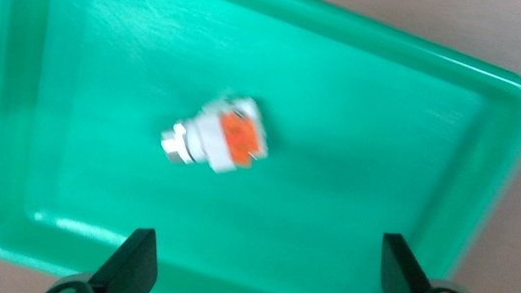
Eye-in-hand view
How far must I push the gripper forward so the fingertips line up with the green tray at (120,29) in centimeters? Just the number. 9.3
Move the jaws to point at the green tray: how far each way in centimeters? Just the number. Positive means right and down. (-10.3, -10.7)
